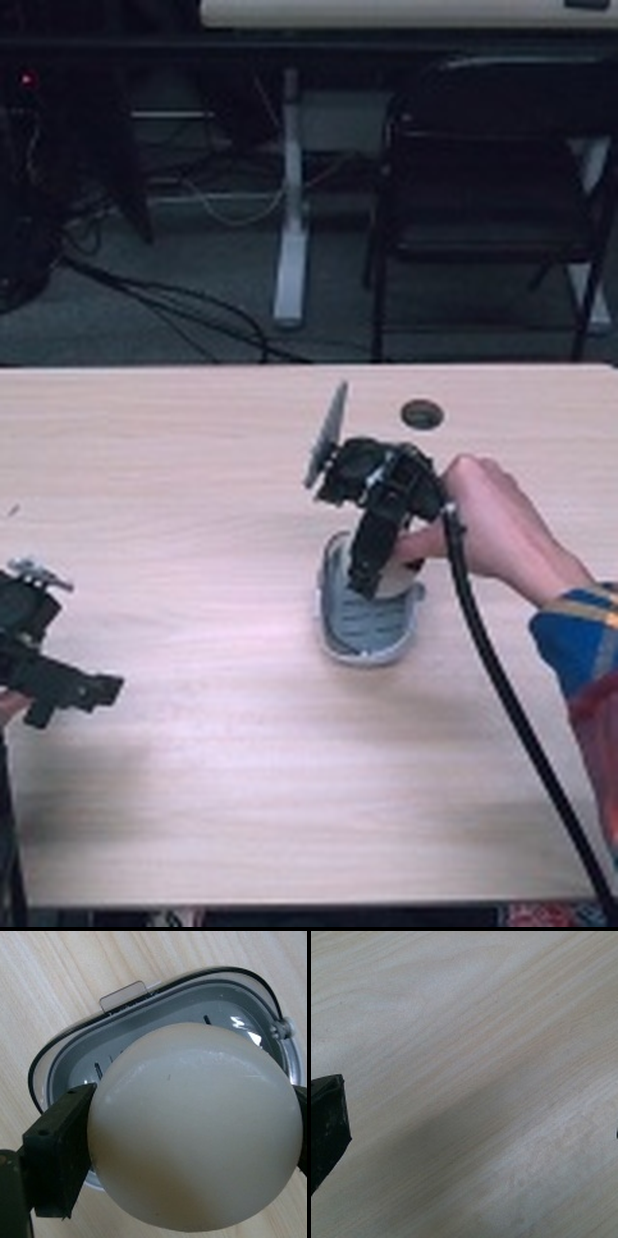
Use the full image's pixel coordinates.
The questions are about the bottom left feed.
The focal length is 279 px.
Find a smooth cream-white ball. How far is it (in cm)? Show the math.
Position in the image: (193, 1123)
Opposite edges: (88, 1127), (301, 1127)
Span in the image = 301 - 88 = 213 px
Real span ~ 6.3 cm
Distance = focal length * real span / span in the image = 279 * 6.3 / 213 = 8.3 cm
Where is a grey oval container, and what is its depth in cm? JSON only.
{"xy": [68, 1059], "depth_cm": 17.3}
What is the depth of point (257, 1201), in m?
0.08
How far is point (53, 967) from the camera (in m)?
0.17
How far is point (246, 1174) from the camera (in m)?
0.08
